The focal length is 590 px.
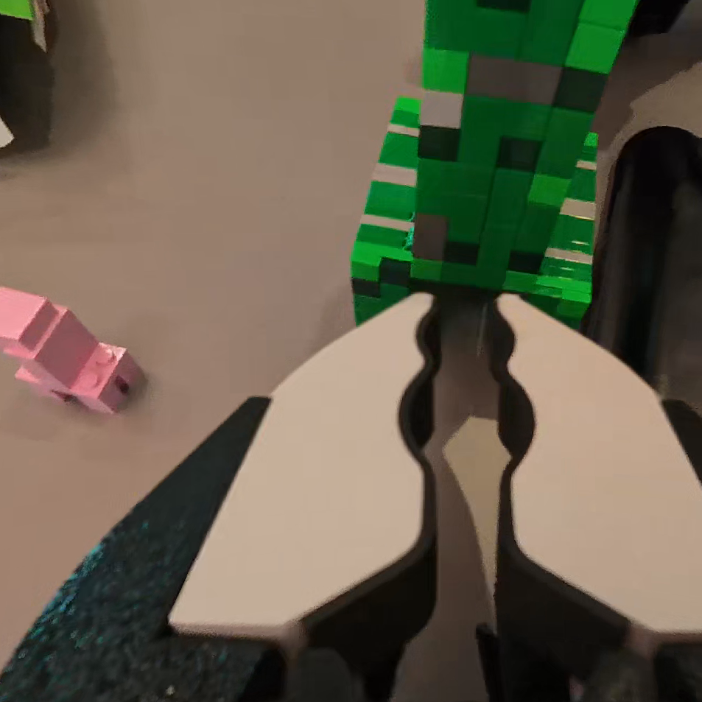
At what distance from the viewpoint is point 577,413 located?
87 millimetres

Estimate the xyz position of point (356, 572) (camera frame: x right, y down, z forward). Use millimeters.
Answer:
(2, 25, 70)

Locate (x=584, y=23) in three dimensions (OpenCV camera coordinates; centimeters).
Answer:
(3.7, -5.1, 8.6)

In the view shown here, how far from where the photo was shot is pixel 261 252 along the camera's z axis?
0.721 ft

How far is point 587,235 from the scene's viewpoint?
156mm

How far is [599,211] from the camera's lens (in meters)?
0.223

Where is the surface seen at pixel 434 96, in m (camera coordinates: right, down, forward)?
(0.016, -0.046, 0.104)

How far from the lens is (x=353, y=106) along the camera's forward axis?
254 mm

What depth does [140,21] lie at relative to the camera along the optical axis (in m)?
0.282

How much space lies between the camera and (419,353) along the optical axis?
0.106m

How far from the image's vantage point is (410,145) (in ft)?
0.571

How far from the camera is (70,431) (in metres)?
0.193
